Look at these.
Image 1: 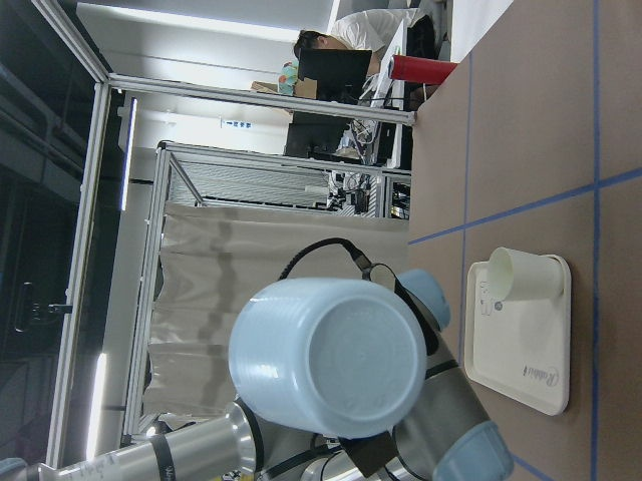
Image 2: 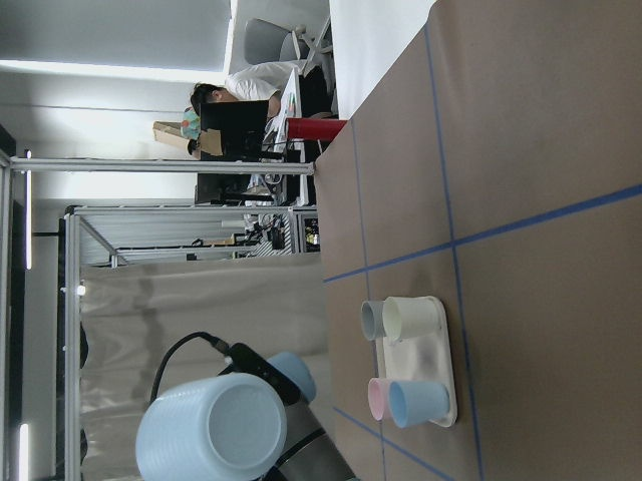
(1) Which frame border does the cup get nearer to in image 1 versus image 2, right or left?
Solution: Right
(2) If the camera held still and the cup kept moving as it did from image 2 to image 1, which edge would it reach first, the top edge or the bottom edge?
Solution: The top edge
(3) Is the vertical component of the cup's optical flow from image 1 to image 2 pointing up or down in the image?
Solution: Down
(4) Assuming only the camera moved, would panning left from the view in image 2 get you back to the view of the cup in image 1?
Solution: Yes
